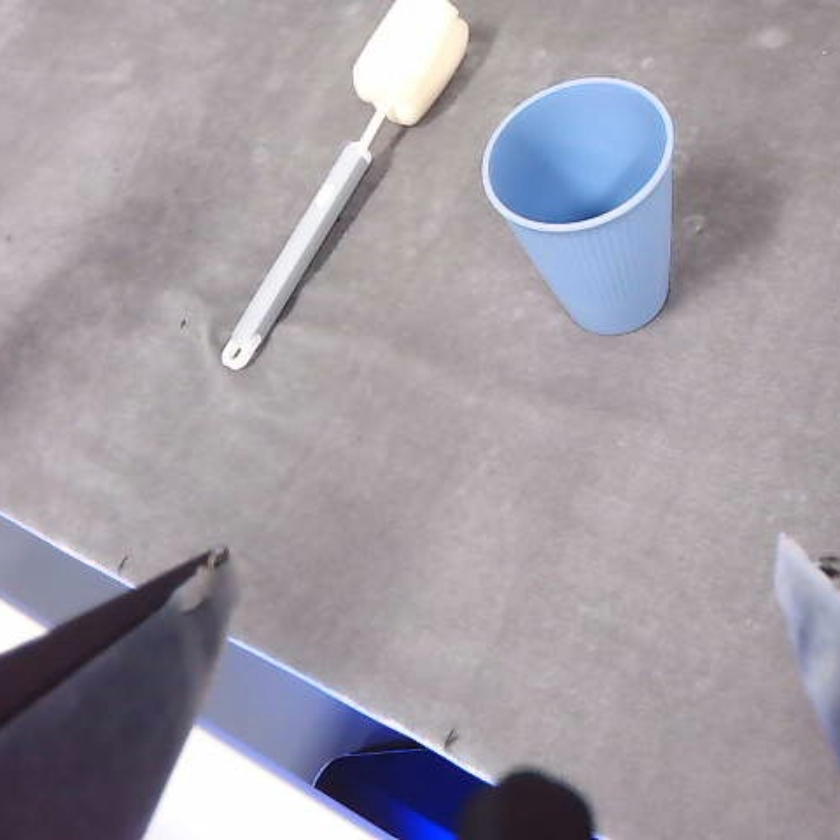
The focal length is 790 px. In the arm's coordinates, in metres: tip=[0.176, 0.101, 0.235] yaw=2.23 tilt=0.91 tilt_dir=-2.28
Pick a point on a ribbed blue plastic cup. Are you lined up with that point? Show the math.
Ribbed blue plastic cup: pixel (576, 167)
Where the gripper would land if it went straight down: (646, 746)
Gap right in the image: about -0.009 m
Gap up in the image: about 0.256 m
Image right, in the arm's axes = (cos(yaw), sin(yaw)) = (cos(2.23), sin(2.23)) = (-0.612, 0.790)
Image up, in the arm's axes = (-sin(yaw), cos(yaw)) = (-0.790, -0.612)
Move = gap right * image right + gap up * image up = -0.009 * (-0.612, 0.790) + 0.256 * (-0.790, -0.612) = (-0.197, -0.164) m
Goal = tip + move = (0.176, 0.101) + (-0.197, -0.164) = (-0.021, -0.063) m
Length of the move = sqrt((-0.197)^2 + (-0.164)^2) = 0.256 m
Lined up (within 0.02 m)? 0.256 >= 0.02, so no
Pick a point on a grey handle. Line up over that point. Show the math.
Grey handle: pixel (354, 158)
Where the gripper would land if it went straight down: (646, 746)
Gap right in the image: about -0.159 m
Gap up in the image: about 0.351 m
Image right, in the arm's axes = (cos(yaw), sin(yaw)) = (cos(2.23), sin(2.23)) = (-0.612, 0.790)
Image up, in the arm's axes = (-sin(yaw), cos(yaw)) = (-0.790, -0.612)
Move = gap right * image right + gap up * image up = -0.159 * (-0.612, 0.790) + 0.351 * (-0.790, -0.612) = (-0.180, -0.340) m
Goal = tip + move = (0.176, 0.101) + (-0.180, -0.340) = (-0.004, -0.239) m
Length of the move = sqrt((-0.180)^2 + (-0.340)^2) = 0.385 m
Lined up to begin with (within 0.02 m)? 0.385 >= 0.02, so no
